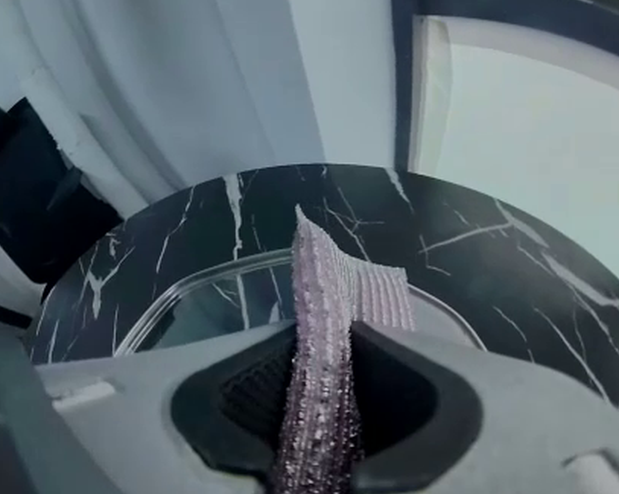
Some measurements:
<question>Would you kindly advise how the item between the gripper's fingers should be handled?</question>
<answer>Keep a gentle but steady grip on it, as it looks soft and could bend or slip.</answer>
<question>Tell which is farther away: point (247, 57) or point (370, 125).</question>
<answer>point (370, 125)</answer>
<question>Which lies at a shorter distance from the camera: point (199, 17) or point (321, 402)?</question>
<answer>point (321, 402)</answer>
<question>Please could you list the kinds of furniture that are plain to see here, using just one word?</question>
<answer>Table</answer>
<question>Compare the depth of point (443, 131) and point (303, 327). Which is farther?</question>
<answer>point (443, 131)</answer>
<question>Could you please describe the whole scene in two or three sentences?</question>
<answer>A gripper with dark, angular fingertips is holding a pale pinkish, ribbed and textured piece of material above a dark, rounded table with white marble-like veins. A clear, rounded item with a shiny rim rests on the table behind it. Pale, curtain-like folds and a bright panel can be seen in the background.</answer>
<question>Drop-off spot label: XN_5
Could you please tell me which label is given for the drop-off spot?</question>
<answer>The drop-off spot is labelled XN_5.</answer>
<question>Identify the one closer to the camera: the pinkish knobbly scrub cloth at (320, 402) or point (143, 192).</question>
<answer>pinkish knobbly scrub cloth at (320, 402)</answer>
